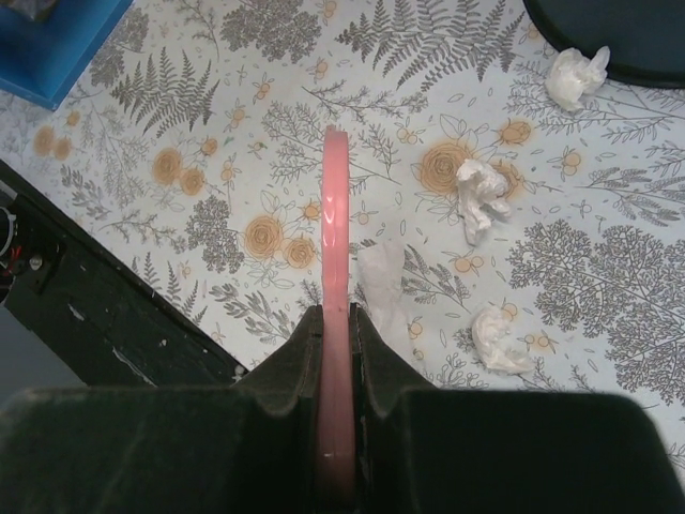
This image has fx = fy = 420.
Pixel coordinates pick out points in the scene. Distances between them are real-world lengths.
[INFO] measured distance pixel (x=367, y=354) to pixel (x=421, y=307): 236 millimeters
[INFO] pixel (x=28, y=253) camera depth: 503 millimeters
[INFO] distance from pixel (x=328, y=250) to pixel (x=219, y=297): 276 millimeters
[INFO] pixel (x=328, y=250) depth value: 146 millimeters
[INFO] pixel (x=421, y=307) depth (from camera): 325 millimeters
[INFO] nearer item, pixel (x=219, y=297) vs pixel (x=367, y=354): pixel (x=367, y=354)
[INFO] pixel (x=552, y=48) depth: 310 millimeters
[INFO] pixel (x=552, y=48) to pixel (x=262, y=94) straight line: 252 millimeters
